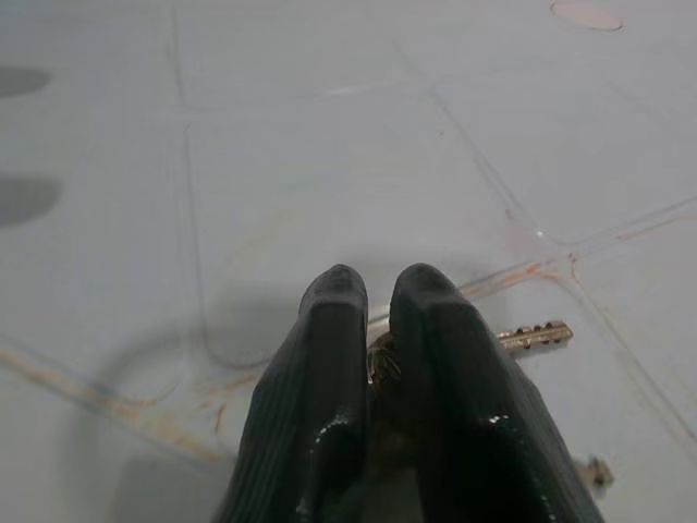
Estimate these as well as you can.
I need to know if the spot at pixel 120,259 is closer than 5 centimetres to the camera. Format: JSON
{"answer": false}
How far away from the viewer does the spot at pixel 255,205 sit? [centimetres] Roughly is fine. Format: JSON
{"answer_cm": 14}
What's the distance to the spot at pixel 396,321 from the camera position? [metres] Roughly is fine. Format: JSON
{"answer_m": 0.09}
